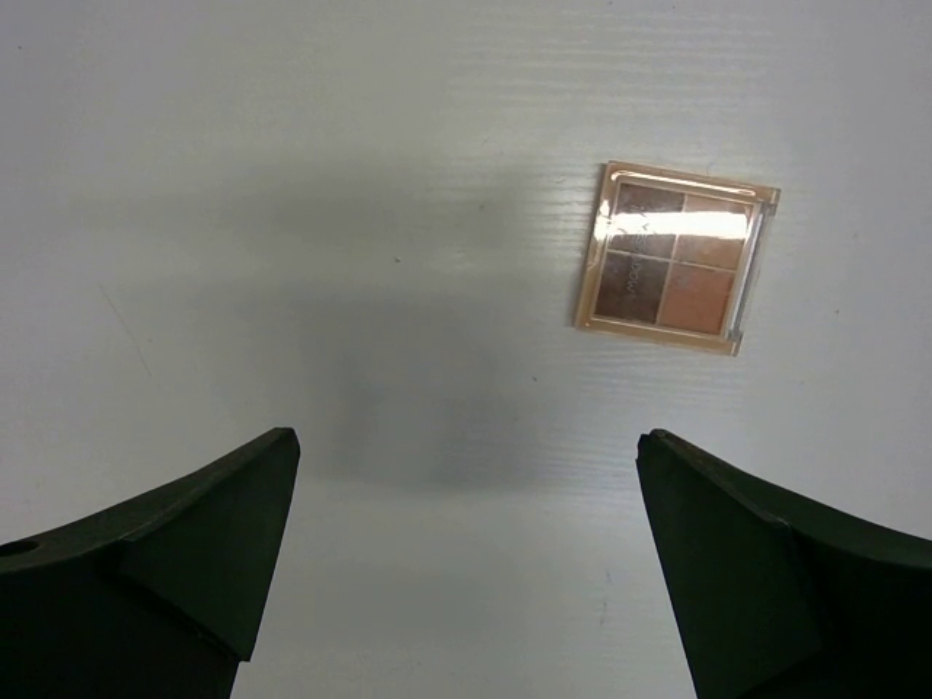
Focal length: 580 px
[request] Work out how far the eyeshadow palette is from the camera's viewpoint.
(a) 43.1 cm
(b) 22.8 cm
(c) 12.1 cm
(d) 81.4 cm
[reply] b
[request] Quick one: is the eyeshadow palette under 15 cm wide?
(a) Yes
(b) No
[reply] a
